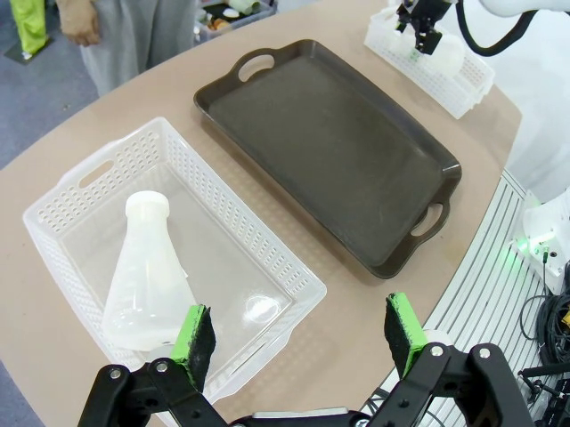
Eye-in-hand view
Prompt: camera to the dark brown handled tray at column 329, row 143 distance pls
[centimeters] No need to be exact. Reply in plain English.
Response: About 49 cm.

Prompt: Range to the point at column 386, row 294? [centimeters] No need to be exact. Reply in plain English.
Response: Depth: 42 cm.

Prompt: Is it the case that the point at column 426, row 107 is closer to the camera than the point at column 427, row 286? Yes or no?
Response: No.

